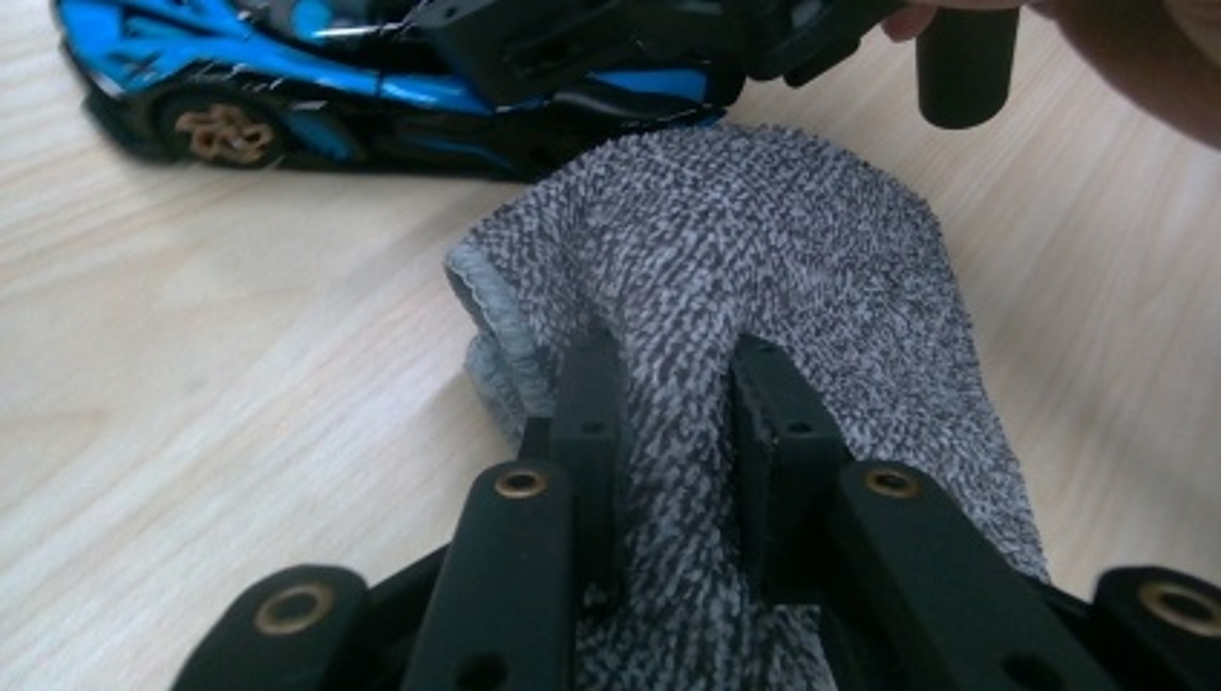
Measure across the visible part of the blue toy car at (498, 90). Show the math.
Real size ≈ 13.7 cm
Opposite edges: (82, 73), (732, 100)
Apparent size = √((732 − 82)² + (100 − 73)²) = 651 px
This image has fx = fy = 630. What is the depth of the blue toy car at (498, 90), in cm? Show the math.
Distance from the camera = focal length × real size ÷ apparent size = 630 × 13.7 ÷ 651 = 13.3 cm
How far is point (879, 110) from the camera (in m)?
0.224
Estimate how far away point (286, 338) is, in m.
0.128
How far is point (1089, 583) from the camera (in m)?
0.166
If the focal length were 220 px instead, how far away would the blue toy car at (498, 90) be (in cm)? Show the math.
Distance from the camera = focal length × real size ÷ apparent size = 220 × 13.7 ÷ 651 = 4.6 cm
